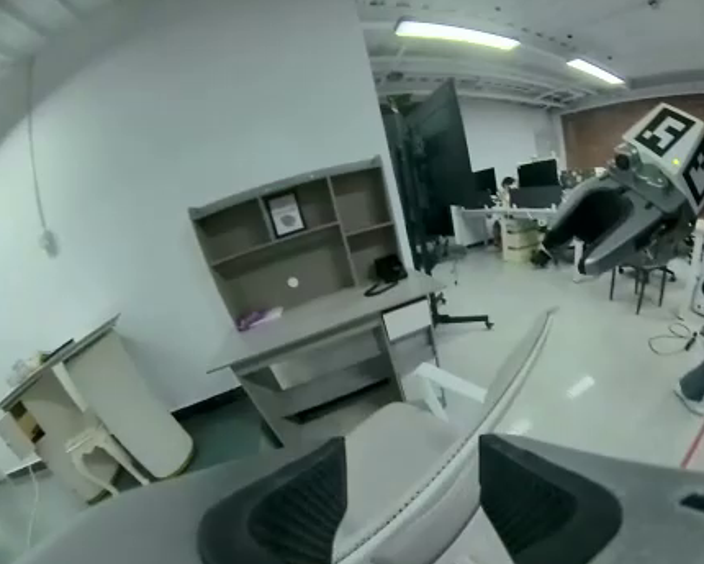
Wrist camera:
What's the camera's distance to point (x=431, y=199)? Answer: around 64.9 inches
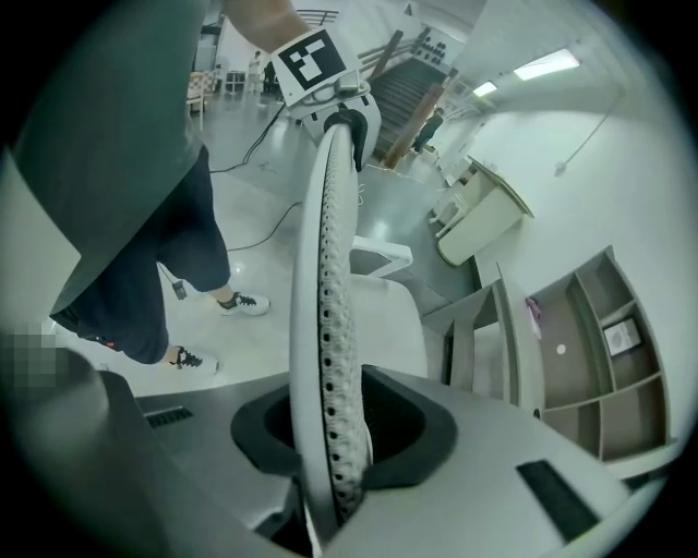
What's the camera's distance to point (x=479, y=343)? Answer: around 36.7 inches
